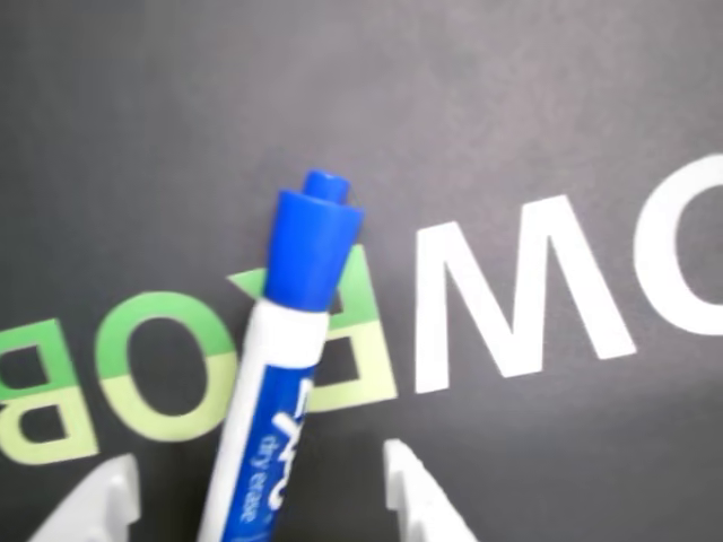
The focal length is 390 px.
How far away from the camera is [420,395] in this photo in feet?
0.317

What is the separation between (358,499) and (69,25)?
136mm

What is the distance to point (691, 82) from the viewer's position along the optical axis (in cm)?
8.1

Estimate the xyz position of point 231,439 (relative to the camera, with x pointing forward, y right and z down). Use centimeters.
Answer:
(8.4, -2.7, 3.5)

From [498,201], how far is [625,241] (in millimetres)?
29

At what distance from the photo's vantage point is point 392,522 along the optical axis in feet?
0.337

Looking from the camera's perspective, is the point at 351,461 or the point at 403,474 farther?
the point at 351,461

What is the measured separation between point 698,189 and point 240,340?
0.361 feet

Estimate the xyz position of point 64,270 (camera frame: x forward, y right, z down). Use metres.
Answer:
(0.100, -0.075, -0.002)

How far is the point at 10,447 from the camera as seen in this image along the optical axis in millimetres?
109

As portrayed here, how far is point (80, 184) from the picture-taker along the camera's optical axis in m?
0.096

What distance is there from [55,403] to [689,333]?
160mm

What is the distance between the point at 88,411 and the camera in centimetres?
10.5

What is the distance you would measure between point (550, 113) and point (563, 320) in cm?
4.6

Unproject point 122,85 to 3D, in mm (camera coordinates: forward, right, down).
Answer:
(91, -55, -45)

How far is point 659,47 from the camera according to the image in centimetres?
8.1

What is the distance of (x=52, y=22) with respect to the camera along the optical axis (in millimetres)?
90

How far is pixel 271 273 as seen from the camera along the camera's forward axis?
80 millimetres

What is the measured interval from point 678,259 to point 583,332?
0.026 metres
